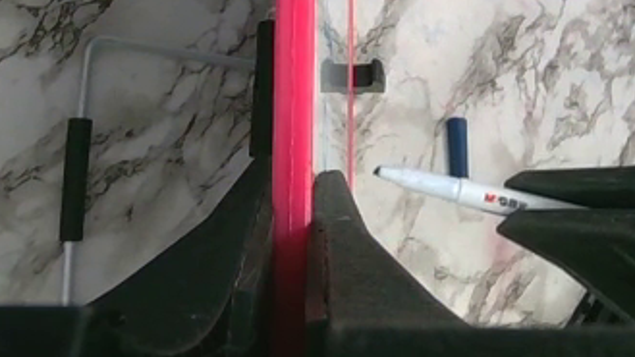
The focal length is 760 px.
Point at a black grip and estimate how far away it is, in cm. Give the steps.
Location: (80, 126)
Endpoints: (70, 240), (80, 117)
Span in the image = √((80 − 70)² + (240 − 117)²) = 123 px
Physical span ≈ 5.4 cm
Distance = focal length × physical span / span in the image = 760 × 5.4 / 123 = 33.4 cm
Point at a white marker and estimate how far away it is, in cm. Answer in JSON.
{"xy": [496, 199], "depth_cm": 26.5}
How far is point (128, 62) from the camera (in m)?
0.354
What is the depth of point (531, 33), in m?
0.566
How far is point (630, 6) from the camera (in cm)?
66.8
